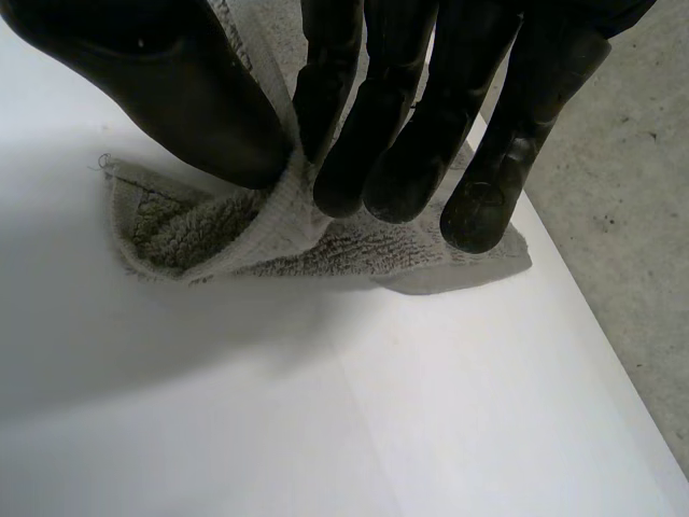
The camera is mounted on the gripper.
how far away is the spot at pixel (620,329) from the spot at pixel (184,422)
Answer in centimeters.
about 62.0 centimeters

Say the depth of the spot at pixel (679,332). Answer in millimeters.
about 531 millimeters

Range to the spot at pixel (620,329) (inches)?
about 22.4 inches

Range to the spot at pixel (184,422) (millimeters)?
about 120 millimeters

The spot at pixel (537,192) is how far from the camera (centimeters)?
about 62.2 centimeters

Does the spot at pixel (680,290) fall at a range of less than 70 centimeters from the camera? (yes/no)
yes

